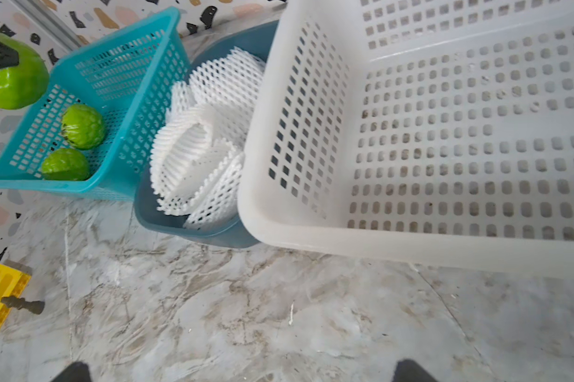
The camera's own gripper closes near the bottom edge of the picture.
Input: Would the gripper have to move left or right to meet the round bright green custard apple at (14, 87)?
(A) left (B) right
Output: A
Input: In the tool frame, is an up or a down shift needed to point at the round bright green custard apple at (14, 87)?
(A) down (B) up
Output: B
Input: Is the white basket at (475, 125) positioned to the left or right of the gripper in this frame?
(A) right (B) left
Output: A
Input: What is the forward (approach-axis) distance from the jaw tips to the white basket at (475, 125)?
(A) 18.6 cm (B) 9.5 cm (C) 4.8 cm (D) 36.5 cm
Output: A
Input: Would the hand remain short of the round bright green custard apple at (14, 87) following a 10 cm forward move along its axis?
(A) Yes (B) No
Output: A
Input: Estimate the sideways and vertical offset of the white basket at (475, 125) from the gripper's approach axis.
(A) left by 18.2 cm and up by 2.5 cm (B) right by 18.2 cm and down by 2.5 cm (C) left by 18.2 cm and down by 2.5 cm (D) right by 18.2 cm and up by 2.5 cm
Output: D
